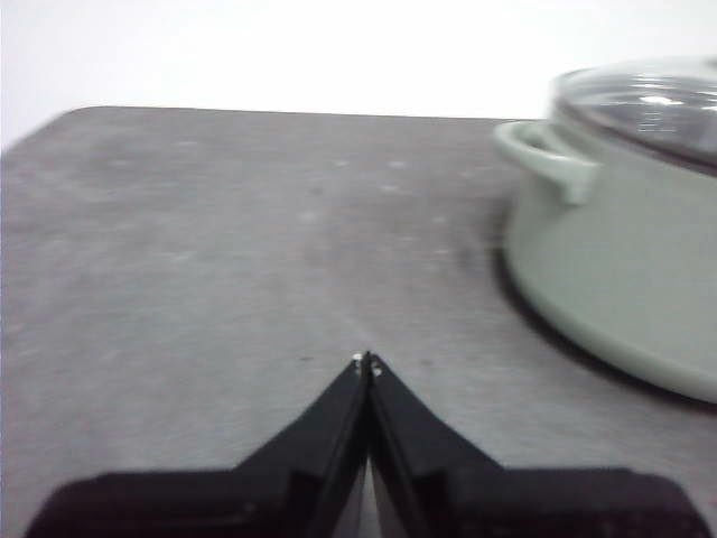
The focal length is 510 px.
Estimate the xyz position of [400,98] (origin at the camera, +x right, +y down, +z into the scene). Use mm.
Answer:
(50, -254, 753)

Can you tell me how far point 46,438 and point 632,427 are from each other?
0.993 feet

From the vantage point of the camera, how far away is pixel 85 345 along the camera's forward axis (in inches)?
12.14

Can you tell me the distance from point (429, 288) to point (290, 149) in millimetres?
317

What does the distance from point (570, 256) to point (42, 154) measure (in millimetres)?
559

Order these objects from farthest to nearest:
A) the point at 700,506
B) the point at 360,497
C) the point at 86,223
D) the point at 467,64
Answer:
the point at 467,64
the point at 86,223
the point at 700,506
the point at 360,497

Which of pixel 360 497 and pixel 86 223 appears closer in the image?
pixel 360 497

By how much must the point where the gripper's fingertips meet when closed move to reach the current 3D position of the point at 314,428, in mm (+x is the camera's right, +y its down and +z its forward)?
(-9, 2, -41)

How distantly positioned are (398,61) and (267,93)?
19.2cm

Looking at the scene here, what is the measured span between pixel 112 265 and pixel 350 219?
0.653 feet

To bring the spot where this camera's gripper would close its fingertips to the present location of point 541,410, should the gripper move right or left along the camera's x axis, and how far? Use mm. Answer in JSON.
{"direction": "right", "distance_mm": 97}

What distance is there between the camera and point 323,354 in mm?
312

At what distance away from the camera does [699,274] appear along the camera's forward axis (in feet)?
0.794

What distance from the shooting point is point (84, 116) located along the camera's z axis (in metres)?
0.686

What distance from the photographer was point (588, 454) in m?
0.260

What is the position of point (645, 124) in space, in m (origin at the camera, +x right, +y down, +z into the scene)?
(0.203, -0.105, 0.372)

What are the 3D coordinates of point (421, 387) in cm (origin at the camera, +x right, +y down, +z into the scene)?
(3.2, 6.8, 29.4)

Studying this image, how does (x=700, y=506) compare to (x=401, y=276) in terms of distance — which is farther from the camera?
(x=401, y=276)

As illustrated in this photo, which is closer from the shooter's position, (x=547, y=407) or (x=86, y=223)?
(x=547, y=407)

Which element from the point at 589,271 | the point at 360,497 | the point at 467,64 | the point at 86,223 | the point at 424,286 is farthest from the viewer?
the point at 467,64

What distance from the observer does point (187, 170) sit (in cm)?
54.2

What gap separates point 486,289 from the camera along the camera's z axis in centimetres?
38.2

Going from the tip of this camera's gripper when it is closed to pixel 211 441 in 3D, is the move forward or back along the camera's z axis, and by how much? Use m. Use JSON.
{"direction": "forward", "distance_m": 0.122}

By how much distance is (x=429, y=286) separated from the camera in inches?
15.06

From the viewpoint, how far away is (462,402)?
0.285 metres

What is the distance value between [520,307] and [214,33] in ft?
1.844

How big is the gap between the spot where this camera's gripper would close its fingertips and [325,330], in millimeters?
202
